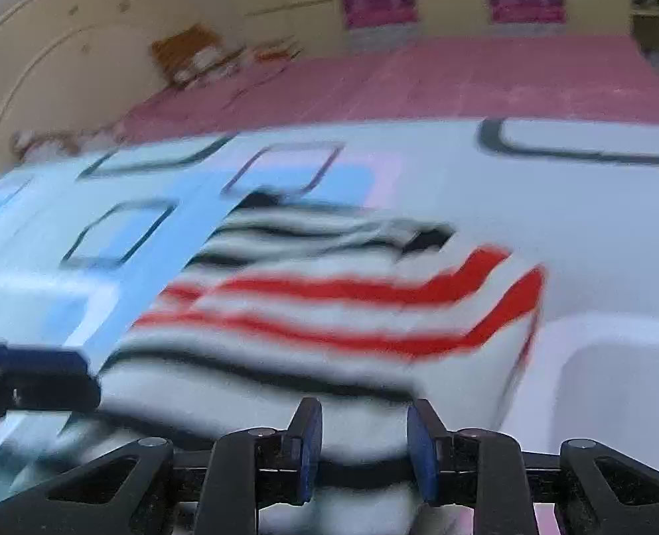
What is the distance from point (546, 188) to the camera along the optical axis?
1.287 ft

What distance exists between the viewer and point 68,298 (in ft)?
1.349

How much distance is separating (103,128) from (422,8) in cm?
160.1

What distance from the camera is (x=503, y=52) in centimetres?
151.9

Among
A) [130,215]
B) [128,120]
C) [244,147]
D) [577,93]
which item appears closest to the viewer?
[130,215]

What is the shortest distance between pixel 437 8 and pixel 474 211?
2.199 metres

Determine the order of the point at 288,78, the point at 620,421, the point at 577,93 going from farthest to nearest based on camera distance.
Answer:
the point at 288,78, the point at 577,93, the point at 620,421

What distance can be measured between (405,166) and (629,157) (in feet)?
0.737

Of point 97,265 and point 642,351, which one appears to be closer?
point 642,351

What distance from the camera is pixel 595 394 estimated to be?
231 millimetres

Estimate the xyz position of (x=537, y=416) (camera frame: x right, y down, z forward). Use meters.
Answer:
(0.107, 0.076, 0.232)

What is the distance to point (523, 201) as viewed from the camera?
0.384 metres

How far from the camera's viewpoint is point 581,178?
0.394 metres

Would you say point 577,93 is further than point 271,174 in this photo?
Yes

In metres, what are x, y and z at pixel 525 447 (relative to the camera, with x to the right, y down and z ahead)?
(0.096, 0.088, 0.219)

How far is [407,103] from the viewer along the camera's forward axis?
4.099 feet

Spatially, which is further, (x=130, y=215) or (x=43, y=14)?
(x=43, y=14)

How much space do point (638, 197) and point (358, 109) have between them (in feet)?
3.360

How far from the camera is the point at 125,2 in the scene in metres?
1.613

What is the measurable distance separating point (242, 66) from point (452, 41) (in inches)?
34.83

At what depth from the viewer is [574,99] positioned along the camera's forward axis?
1105 millimetres

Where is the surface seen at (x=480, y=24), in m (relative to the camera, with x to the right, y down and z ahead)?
(0.720, -1.202, 2.140)

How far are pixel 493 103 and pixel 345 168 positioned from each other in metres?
0.837
